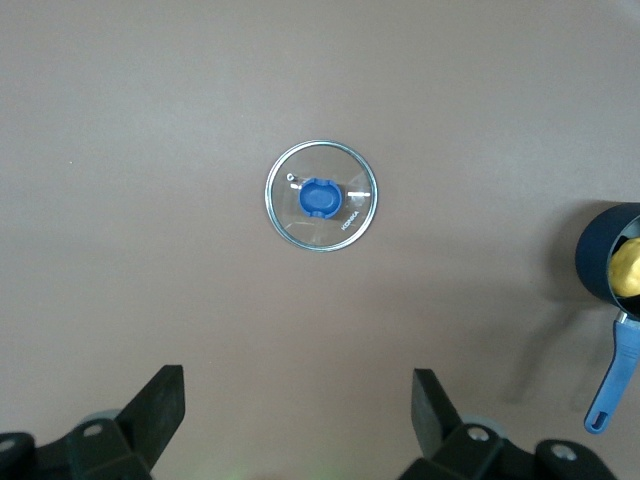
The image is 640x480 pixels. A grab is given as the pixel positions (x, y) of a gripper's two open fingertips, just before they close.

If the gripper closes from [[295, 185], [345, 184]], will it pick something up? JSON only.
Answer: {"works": true}

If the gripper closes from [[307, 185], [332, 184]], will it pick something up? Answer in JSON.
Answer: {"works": false, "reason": "too_narrow"}

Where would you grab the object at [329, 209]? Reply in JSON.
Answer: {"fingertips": [[303, 174], [337, 219]]}

